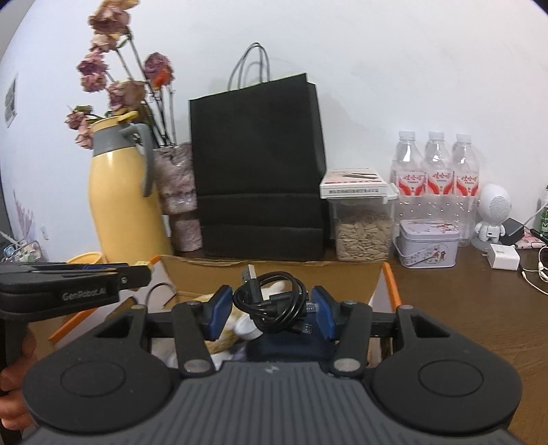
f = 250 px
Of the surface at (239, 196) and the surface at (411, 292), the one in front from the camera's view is the surface at (411, 292).
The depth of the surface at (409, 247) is 0.377 m.
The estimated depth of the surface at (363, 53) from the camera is 0.399 m.
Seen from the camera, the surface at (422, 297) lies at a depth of 0.308 m.
